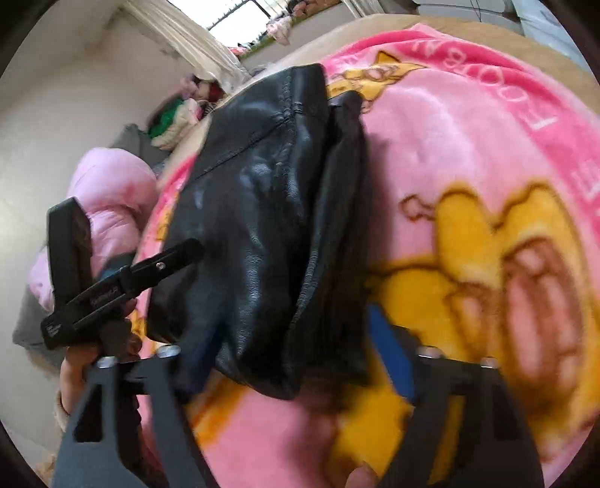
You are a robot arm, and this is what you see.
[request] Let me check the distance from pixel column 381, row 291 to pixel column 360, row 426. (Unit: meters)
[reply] 0.084 m
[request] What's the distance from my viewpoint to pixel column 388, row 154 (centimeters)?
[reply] 18.8 cm
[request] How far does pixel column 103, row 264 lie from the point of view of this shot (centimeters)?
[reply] 64.0 cm
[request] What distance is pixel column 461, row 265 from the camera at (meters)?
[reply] 0.102 m
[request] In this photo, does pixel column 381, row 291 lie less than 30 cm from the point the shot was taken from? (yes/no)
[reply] yes
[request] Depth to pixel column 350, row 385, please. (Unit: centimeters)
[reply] 11.7 cm
